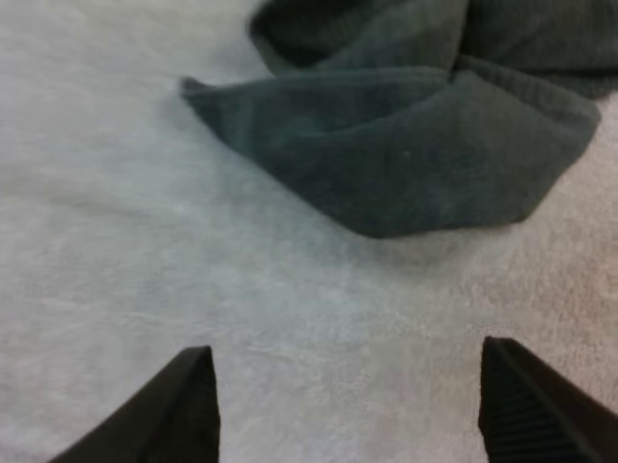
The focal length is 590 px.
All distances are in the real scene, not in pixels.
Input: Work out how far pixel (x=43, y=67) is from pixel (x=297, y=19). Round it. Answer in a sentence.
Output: That's roughly 7 in.
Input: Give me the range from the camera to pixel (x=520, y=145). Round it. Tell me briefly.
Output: 13 in or so.
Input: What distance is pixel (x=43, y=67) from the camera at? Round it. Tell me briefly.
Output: Estimated at 16 in.
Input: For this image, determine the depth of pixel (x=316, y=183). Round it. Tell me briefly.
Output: Around 13 in.
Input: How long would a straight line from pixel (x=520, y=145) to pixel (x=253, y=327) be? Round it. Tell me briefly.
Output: Roughly 7 in in a straight line.
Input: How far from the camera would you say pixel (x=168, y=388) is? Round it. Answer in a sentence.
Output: I'd say 4 in.
